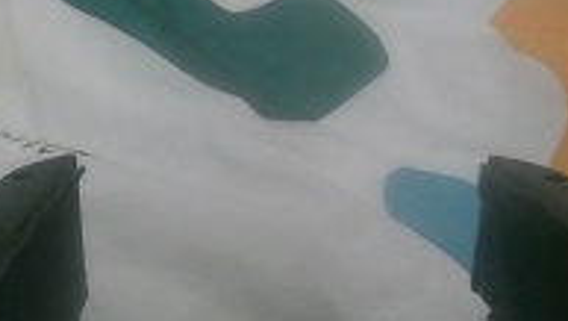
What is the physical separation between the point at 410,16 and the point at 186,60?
8.9cm

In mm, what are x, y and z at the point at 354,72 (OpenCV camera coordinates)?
(24, -31, 225)

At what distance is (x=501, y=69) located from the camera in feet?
0.77

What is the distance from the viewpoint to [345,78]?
0.22m

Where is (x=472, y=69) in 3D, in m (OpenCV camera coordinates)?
(0.066, -0.032, 0.234)

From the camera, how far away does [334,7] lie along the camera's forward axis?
0.24m

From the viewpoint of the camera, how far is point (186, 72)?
21.3 centimetres

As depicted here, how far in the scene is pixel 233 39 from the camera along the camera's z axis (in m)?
0.23

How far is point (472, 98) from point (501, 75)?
0.053 feet

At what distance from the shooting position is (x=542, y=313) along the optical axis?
87 mm

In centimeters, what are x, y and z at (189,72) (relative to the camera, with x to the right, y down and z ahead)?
(-3.2, -3.0, 21.4)

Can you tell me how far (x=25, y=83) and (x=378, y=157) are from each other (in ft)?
0.39

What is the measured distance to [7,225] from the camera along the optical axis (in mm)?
75

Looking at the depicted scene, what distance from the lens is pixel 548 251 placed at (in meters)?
0.09

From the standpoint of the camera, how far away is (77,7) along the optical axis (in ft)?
0.73
